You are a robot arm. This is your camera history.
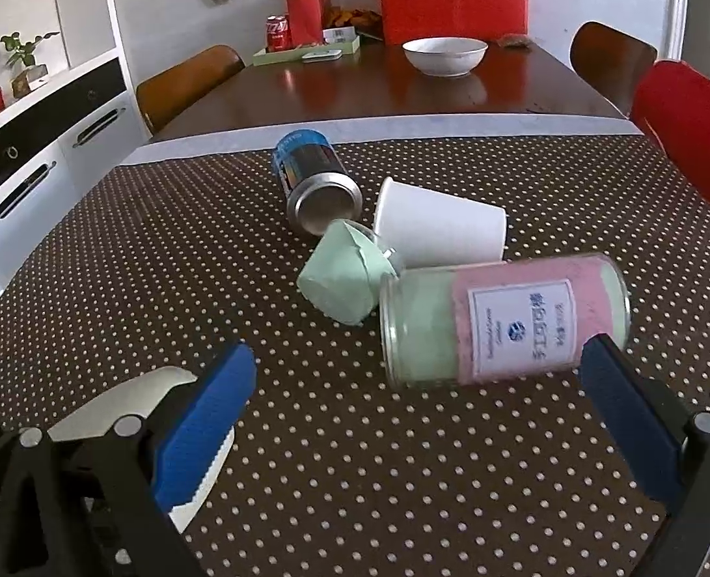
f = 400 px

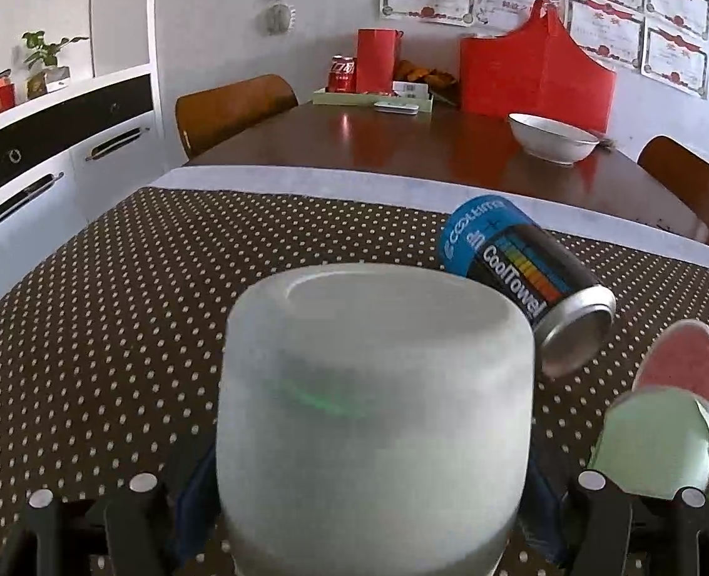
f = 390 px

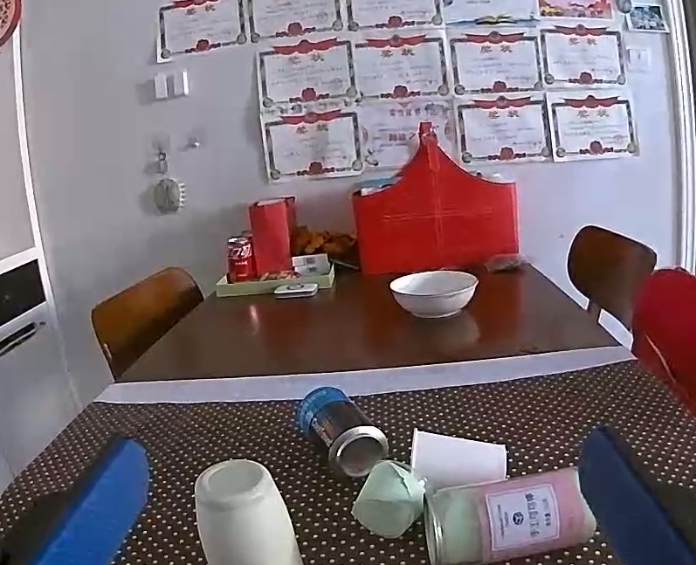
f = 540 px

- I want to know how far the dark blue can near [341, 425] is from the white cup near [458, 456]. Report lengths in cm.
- Somewhere around 13.0 cm.
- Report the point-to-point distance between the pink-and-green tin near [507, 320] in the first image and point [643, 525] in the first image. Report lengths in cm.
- Around 14.5 cm, point to point.
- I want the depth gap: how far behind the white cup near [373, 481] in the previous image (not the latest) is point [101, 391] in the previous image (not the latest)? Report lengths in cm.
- Estimated 12.8 cm.
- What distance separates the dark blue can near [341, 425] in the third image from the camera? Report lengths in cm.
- The dark blue can near [341, 425] in the third image sits about 53.7 cm away.
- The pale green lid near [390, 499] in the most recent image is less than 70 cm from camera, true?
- Yes.
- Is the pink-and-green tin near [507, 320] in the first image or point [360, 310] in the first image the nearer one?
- The nearer one is the pink-and-green tin near [507, 320] in the first image.
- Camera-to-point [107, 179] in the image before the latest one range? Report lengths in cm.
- Somewhere near 108.0 cm.
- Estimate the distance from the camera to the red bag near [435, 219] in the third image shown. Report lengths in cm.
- Around 134.4 cm.
